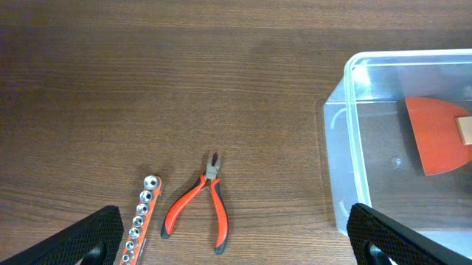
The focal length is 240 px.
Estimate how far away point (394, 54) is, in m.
0.22
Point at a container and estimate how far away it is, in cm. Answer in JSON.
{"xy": [377, 177], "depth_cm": 28.9}
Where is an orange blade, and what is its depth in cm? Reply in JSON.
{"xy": [445, 154], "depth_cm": 28.3}
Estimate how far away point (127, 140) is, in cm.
30.7
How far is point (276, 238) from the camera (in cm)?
27.3
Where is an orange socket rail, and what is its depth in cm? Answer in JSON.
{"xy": [150, 194], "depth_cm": 27.1}
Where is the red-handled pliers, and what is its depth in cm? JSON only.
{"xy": [209, 176], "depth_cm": 28.2}
